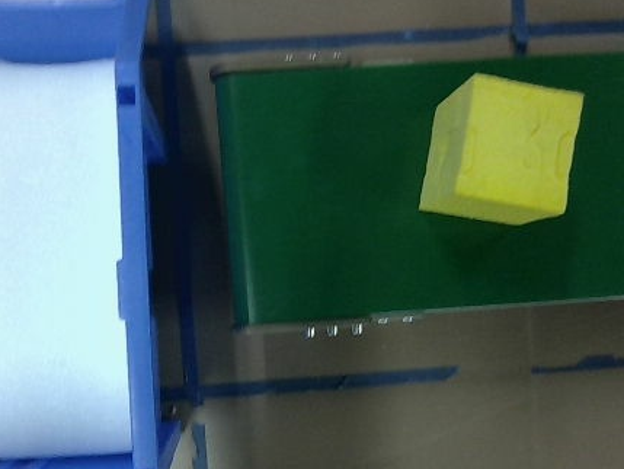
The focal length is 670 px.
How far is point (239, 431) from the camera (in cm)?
47.5
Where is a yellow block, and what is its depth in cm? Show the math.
Location: (505, 150)
Opposite edges: (431, 139), (572, 162)
Size in the image = √((572 − 431)² + (162 − 139)²) = 143 px
Actual size ≈ 7.8 cm
Distance from the camera = focal length × actual size / size in the image = 670 × 7.8 / 143 = 36.5 cm
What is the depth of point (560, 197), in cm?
35.3
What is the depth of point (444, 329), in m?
0.475
